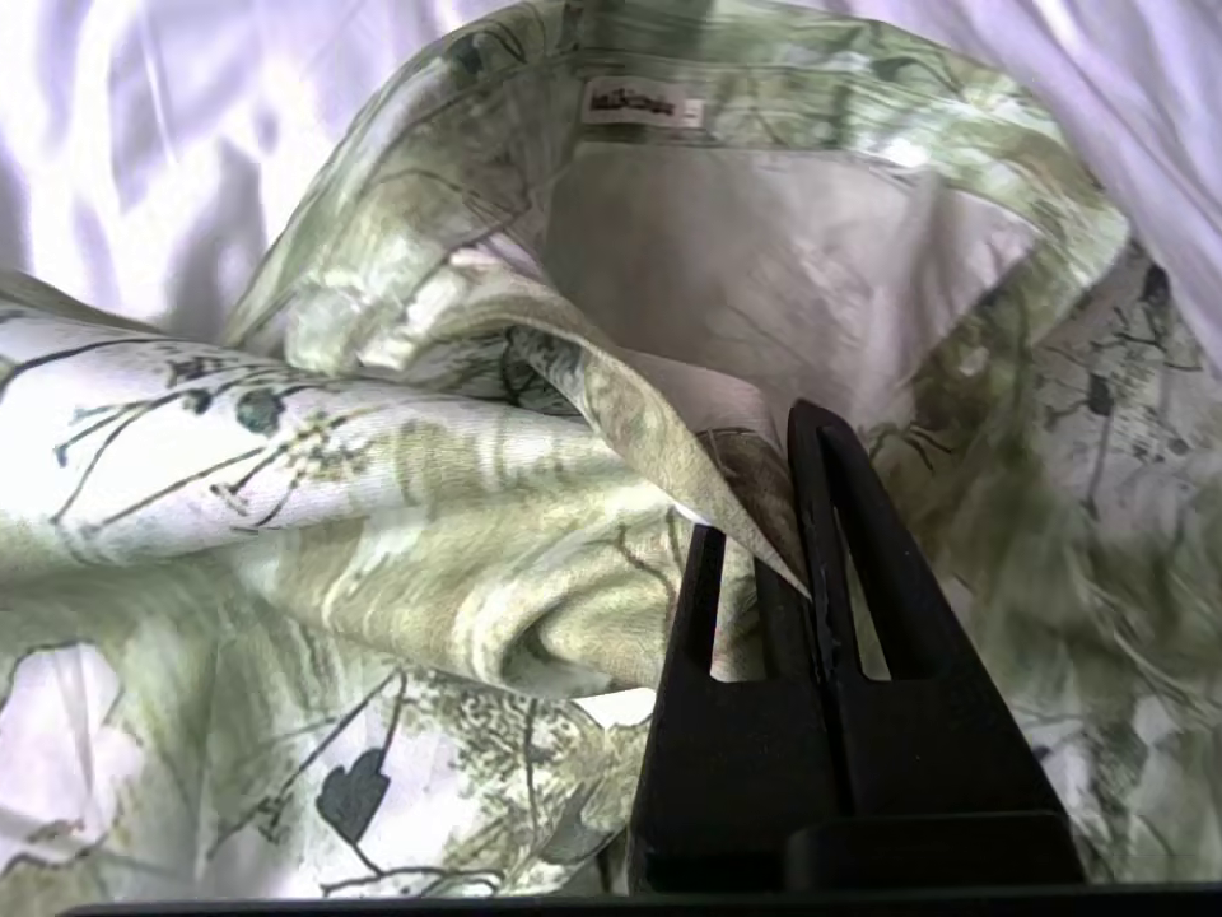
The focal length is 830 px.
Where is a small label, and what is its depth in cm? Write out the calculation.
Location: (624, 99)
Edge pixels: (585, 98), (703, 105)
Size in the image = sqrt((703 - 585)^2 + (105 - 98)^2) = 118 px
Real size: about 4.1 cm
Distance = focal length * real size / size in the image = 830 * 4.1 / 118 = 28.8 cm
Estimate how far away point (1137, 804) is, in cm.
29.4
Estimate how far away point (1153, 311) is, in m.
0.361
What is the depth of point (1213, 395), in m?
0.363
